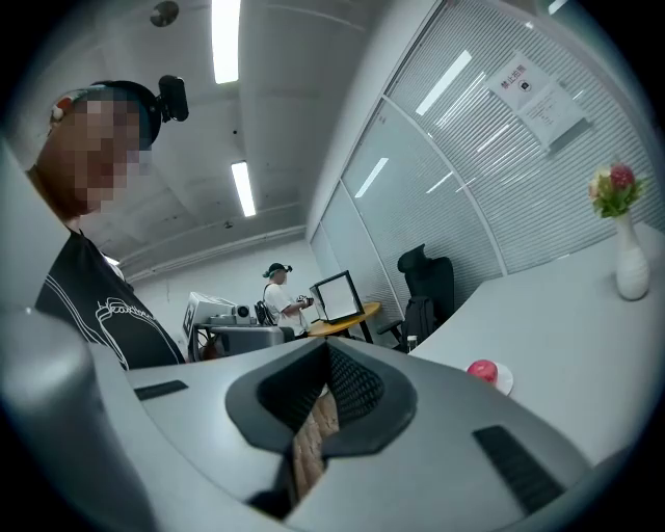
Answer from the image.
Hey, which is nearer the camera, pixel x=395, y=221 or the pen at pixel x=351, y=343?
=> No pen in this image.
